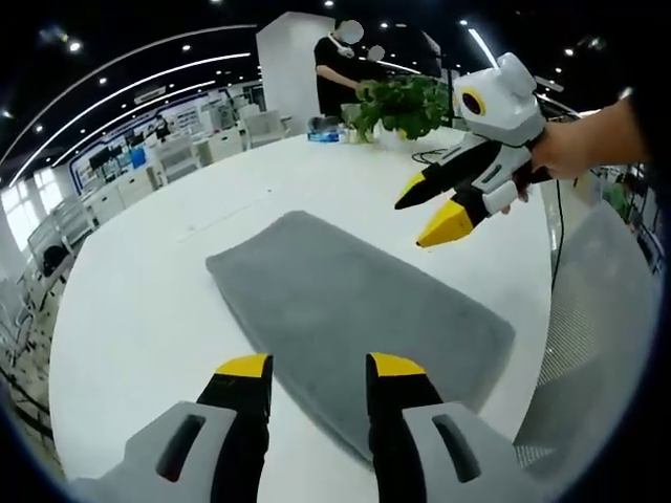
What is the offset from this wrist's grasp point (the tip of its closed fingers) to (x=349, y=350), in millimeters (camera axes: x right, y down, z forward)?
(21, 39, 69)

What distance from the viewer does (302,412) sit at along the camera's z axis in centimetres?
15.2

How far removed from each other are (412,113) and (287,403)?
2.611ft

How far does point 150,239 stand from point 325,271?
1.455ft

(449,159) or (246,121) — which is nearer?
(449,159)

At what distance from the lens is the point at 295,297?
0.249 metres

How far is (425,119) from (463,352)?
69.6 cm

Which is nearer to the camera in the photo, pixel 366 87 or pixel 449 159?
pixel 449 159

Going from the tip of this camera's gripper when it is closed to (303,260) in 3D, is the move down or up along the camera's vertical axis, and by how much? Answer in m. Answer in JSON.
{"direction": "up", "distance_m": 0.042}

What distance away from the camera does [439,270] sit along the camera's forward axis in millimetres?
269

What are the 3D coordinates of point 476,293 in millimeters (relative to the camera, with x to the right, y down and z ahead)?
(183, 50, 231)

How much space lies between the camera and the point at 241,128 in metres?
2.362

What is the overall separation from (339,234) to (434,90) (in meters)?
0.744

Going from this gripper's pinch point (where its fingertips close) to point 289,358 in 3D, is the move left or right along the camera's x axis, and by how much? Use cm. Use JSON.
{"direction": "left", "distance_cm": 3.5}

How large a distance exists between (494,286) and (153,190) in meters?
2.846

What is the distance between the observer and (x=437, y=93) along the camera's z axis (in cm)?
59.6

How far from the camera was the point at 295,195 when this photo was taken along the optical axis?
1.560 ft

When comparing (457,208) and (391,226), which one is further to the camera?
(391,226)

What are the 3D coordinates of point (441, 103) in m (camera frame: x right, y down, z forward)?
(0.425, -0.576, 0.620)

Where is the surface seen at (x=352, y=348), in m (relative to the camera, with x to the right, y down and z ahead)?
(0.021, 0.088, 0.195)

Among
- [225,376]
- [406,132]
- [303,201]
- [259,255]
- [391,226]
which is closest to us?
[225,376]

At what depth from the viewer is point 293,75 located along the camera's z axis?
2469 millimetres

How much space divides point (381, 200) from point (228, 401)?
422 millimetres

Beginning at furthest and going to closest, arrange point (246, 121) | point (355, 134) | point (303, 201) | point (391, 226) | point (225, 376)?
point (246, 121) > point (355, 134) > point (303, 201) > point (391, 226) > point (225, 376)

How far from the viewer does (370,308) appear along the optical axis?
0.752 ft

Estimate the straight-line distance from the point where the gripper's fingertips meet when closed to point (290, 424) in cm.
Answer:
9.9

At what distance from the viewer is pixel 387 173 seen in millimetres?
546
